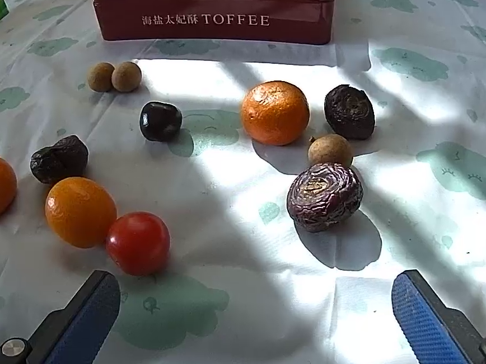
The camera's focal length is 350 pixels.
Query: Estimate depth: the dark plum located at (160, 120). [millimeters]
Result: Around 207 mm.
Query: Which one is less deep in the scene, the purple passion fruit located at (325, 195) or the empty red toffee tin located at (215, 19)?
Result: The purple passion fruit is closest.
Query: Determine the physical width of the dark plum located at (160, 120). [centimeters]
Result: 3 cm wide.
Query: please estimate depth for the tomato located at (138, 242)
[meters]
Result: Depth: 0.15 m.
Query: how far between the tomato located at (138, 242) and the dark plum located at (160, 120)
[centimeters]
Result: Somewhere around 9 cm.
